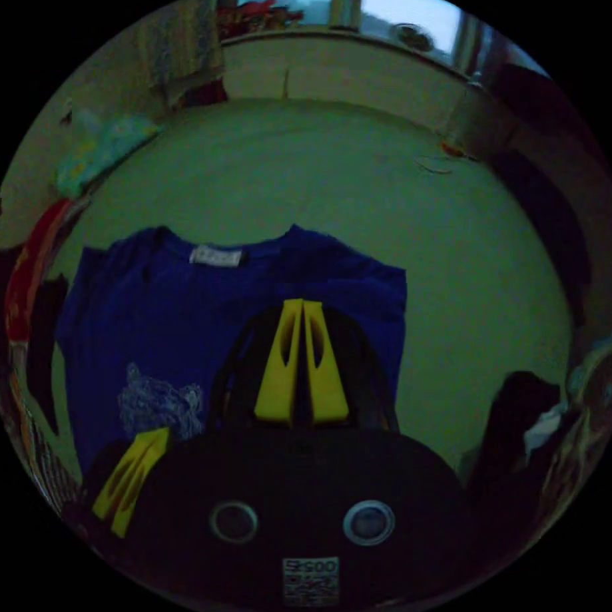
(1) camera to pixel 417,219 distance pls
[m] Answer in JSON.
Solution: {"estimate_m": 0.361}
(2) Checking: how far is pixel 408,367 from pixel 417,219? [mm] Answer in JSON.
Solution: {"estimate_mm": 333}
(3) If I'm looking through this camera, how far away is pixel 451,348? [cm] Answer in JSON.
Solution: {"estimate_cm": 25.2}
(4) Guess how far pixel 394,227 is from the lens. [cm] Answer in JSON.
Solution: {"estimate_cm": 34.4}
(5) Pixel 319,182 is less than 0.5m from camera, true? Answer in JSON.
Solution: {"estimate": true}
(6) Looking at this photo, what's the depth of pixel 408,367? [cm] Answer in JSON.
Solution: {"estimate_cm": 24.2}
